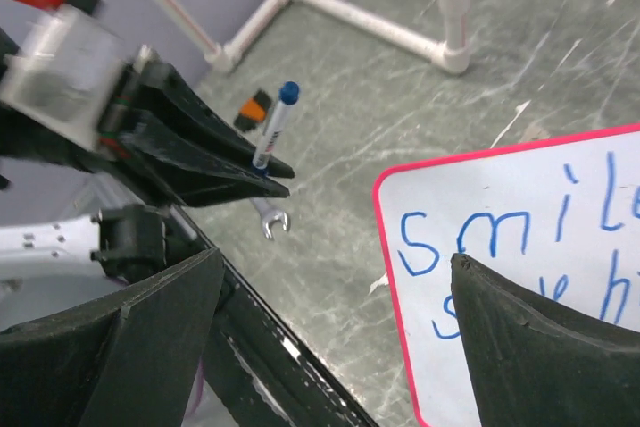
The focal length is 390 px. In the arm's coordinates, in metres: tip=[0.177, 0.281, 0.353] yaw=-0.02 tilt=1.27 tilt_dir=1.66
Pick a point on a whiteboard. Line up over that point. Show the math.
Whiteboard: pixel (582, 212)
Spot straight below the gripper: (429, 323)
Error right in the image ≈ 0.134 m
Error up in the image ≈ 0.077 m
Image right, in the arm's axes = (cos(yaw), sin(yaw)) = (cos(-0.02), sin(-0.02)) = (1.000, -0.020)
Image up, in the arm's axes = (-sin(yaw), cos(yaw)) = (0.020, 1.000)
Move = error right × image right + error up × image up = 0.134 × (1.000, -0.020) + 0.077 × (0.020, 1.000) = (0.136, 0.074) m
New position = tip + move = (0.177, 0.281) + (0.136, 0.074) = (0.313, 0.355) m
Distance to move = √(0.136² + 0.074²) = 0.155 m
Lined up before the move (within 0.02 m)? 0.155 ≥ 0.02, so no
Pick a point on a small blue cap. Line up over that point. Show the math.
Small blue cap: pixel (293, 94)
Spot straight below the gripper: (429, 323)
Error right in the image ≈ -0.025 m
Error up in the image ≈ 0.088 m
Image right, in the arm's axes = (cos(yaw), sin(yaw)) = (cos(-0.02), sin(-0.02)) = (1.000, -0.020)
Image up, in the arm's axes = (-sin(yaw), cos(yaw)) = (0.020, 1.000)
Move = error right × image right + error up × image up = -0.025 × (1.000, -0.020) + 0.088 × (0.020, 1.000) = (-0.023, 0.088) m
New position = tip + move = (0.177, 0.281) + (-0.023, 0.088) = (0.154, 0.369) m
Distance to move = √((-0.023)² + 0.088²) = 0.091 m
Lined up before the move (within 0.02 m)? 0.091 ≥ 0.02, so no
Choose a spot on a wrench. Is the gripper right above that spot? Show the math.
Wrench: pixel (271, 213)
Spot straight below the gripper: (429, 323)
Error right in the image ≈ -0.227 m
Error up in the image ≈ 0.169 m
Image right, in the arm's axes = (cos(yaw), sin(yaw)) = (cos(-0.02), sin(-0.02)) = (1.000, -0.020)
Image up, in the arm's axes = (-sin(yaw), cos(yaw)) = (0.020, 1.000)
Move = error right × image right + error up × image up = -0.227 × (1.000, -0.020) + 0.169 × (0.020, 1.000) = (-0.224, 0.174) m
New position = tip + move = (0.177, 0.281) + (-0.224, 0.174) = (-0.047, 0.455) m
Distance to move = √((-0.224)² + 0.174²) = 0.284 m
Lined up (within 0.02 m)? 0.284 ≥ 0.02, so no
